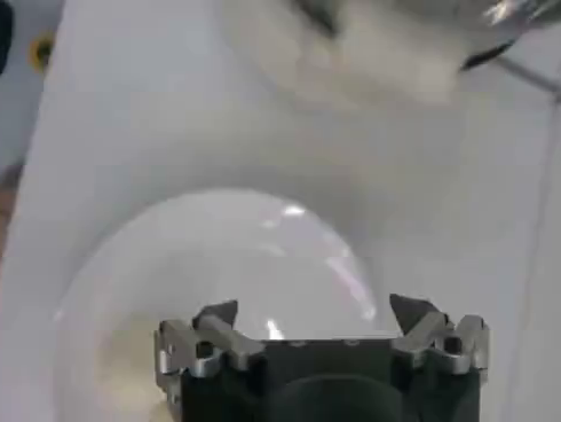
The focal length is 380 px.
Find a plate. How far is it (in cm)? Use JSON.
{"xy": [215, 264], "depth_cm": 36.8}
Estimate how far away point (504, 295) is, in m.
0.478
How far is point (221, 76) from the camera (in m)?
0.379
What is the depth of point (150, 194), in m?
0.358
